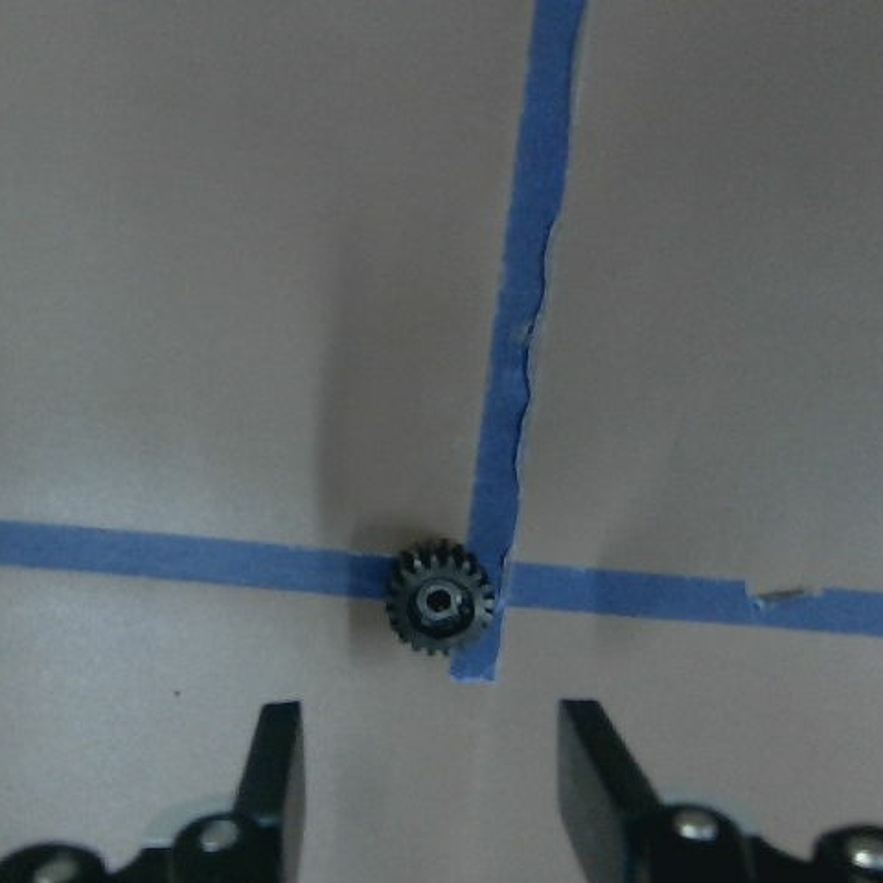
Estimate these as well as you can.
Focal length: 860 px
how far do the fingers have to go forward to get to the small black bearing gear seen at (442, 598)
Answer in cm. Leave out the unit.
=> 1.7
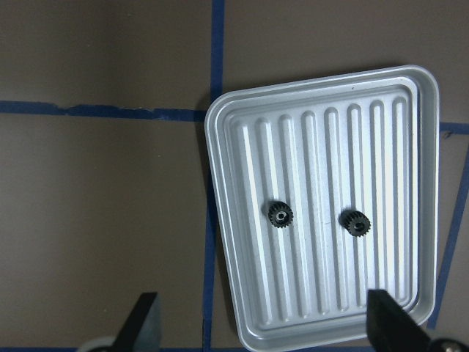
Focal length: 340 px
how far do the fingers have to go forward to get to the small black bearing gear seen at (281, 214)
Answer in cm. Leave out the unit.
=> 15.1
